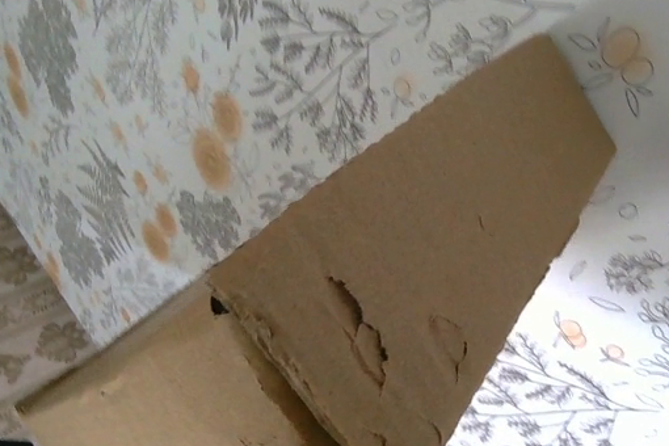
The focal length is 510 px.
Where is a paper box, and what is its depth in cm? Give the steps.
Pixel: (381, 294)
Edge pixels: (278, 218), (444, 441)
Span in pixels = √((444 − 278)² + (441 − 218)²) = 278 px
True span ≈ 5.1 cm
Distance = focal length × true span ÷ span in pixels = 510 × 5.1 ÷ 278 = 9.4 cm
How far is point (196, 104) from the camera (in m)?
0.336
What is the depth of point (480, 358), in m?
0.110
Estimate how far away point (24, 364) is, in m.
0.737
